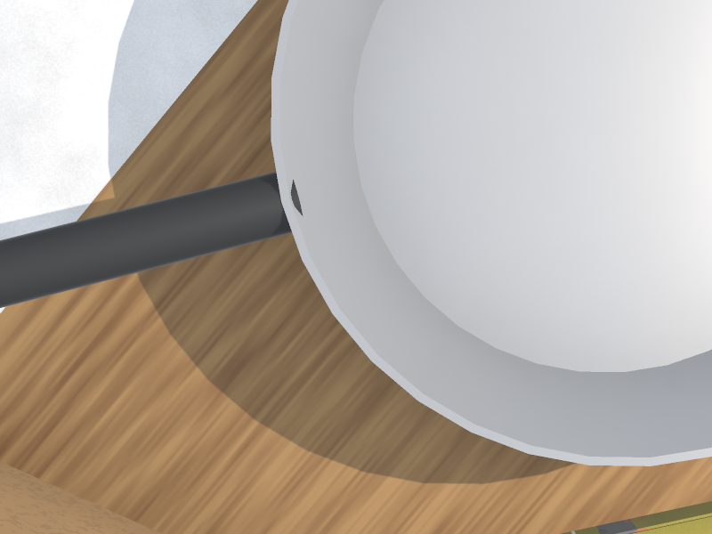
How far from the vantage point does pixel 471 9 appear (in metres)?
0.482

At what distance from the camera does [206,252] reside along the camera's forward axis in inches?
17.66

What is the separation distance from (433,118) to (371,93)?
0.025 m

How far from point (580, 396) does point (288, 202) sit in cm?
12.8

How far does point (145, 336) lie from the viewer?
0.494 metres

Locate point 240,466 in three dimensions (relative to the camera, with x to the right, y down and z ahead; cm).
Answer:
(-4.3, 7.5, 49.5)

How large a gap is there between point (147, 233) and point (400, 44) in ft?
0.392

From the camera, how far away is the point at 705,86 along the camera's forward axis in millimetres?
481

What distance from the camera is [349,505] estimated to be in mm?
495

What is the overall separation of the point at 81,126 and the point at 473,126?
0.146 m

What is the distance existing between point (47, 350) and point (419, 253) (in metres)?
0.145

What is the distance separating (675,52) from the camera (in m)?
0.481

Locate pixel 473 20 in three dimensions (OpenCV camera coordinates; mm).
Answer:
(43, -90, 482)

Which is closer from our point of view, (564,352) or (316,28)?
(316,28)

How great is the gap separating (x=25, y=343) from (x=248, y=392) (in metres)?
0.086

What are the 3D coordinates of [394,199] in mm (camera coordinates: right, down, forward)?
(14, -25, 485)

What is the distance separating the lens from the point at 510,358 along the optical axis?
1.590 ft

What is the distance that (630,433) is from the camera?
0.457 metres

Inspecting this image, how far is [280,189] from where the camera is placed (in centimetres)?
44.5
